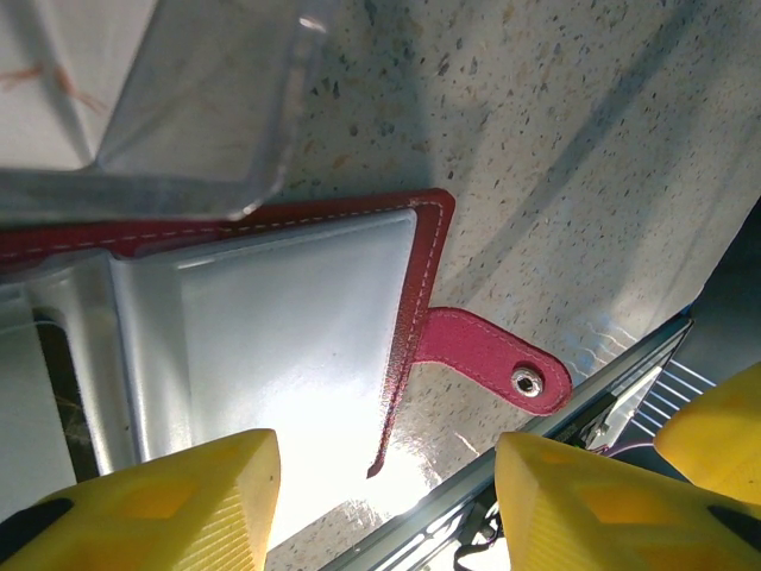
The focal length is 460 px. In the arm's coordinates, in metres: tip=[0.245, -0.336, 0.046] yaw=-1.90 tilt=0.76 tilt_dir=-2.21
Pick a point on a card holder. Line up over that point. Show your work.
Card holder: pixel (274, 333)
Spot straight below the gripper: (314, 381)
Gap right in the picture ≈ -0.007 m
Gap up in the picture ≈ 0.021 m
Picture right, in the arm's axes = (cos(yaw), sin(yaw)) = (cos(-1.90), sin(-1.90)) = (-0.323, -0.946)
Picture up, in the arm's axes = (-sin(yaw), cos(yaw)) = (0.946, -0.323)
Move = gap right * picture right + gap up * picture up = -0.007 * (-0.323, -0.946) + 0.021 * (0.946, -0.323) = (0.022, 0.000) m
Target = tip + move = (0.245, -0.336) + (0.022, 0.000) = (0.267, -0.336) m
Length of the move = sqrt(0.022^2 + 0.000^2) = 0.022 m
Lined up before moving (within 0.02 m)? 0.022 >= 0.02, so no
